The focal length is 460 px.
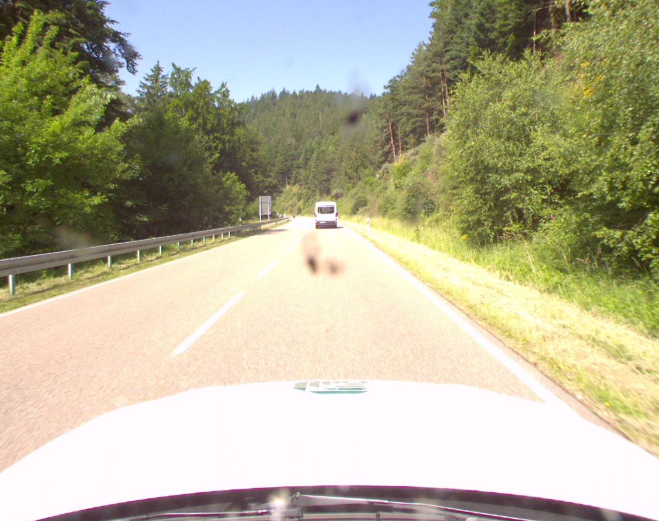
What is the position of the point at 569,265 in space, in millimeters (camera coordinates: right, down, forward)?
(4718, 63, 9080)

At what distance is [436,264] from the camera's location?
40.5ft

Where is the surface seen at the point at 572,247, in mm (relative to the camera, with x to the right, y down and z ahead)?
(5573, -319, 10555)

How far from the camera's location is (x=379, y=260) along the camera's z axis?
14.1 metres

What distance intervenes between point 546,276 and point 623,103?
349cm

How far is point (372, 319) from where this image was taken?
6.65 meters

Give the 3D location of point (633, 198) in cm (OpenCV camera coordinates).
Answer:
(487, -99, 728)

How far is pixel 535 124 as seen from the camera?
45.0ft

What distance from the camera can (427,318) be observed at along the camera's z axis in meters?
6.61

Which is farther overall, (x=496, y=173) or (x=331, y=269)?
(x=496, y=173)

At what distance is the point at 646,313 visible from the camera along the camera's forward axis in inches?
248

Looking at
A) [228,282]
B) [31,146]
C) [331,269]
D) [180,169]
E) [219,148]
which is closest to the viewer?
[228,282]

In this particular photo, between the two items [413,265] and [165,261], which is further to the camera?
[165,261]

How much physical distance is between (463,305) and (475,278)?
2828mm

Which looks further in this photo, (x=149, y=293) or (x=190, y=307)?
(x=149, y=293)

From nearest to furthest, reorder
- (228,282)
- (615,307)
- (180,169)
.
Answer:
(615,307)
(228,282)
(180,169)

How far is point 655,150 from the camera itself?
7.02 m

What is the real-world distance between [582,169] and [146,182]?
84.3 feet

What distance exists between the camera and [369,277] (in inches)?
420

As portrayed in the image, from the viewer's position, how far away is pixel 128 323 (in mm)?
6576

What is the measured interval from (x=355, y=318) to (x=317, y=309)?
27.6 inches

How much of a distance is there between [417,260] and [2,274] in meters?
9.88

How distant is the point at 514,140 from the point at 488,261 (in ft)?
11.8
